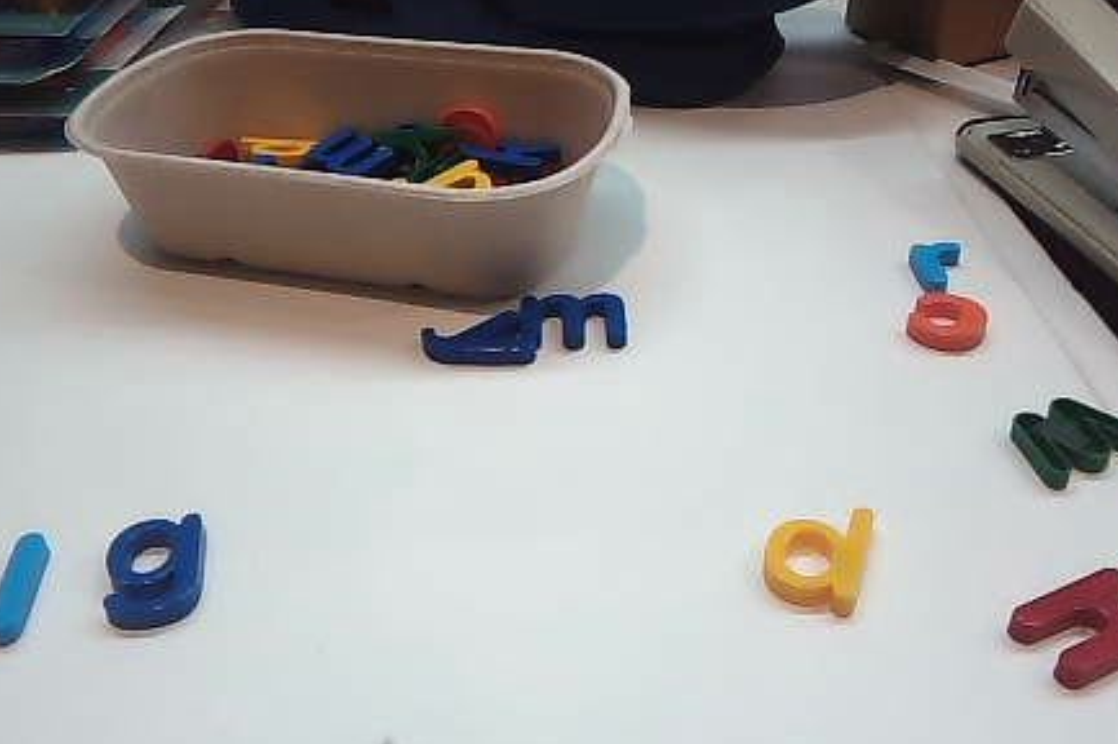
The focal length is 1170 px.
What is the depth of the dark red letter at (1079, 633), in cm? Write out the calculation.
Real size ≈ 2.2 cm
Endpoints: (1059, 587), (1101, 681)
Size in the image = √((1101 - 1059)² + (681 - 587)²) = 103 px
Distance from the camera = focal length × real size / size in the image = 1170 × 2.2 / 103 = 25.0 cm
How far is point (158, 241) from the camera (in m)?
0.41
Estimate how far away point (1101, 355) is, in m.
0.35
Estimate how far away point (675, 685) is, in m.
0.26
